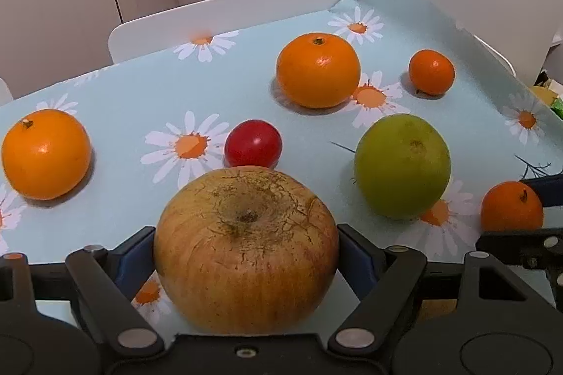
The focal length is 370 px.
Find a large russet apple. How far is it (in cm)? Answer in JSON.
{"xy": [246, 252], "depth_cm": 11.3}
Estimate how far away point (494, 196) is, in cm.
16.5
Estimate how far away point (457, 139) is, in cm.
22.4
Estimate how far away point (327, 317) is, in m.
0.154
